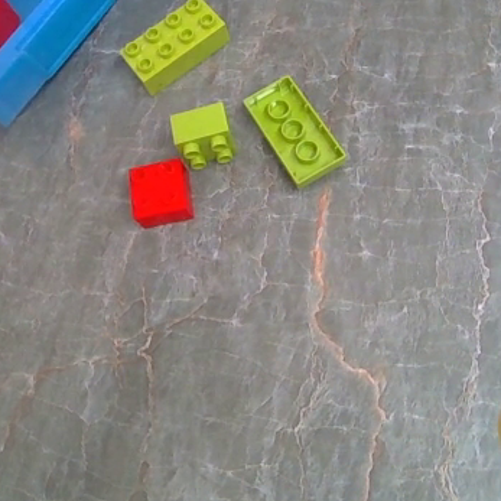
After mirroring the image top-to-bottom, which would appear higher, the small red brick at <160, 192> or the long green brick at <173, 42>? the small red brick
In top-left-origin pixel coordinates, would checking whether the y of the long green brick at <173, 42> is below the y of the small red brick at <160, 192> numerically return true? yes
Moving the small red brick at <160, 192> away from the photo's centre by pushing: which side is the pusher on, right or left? right
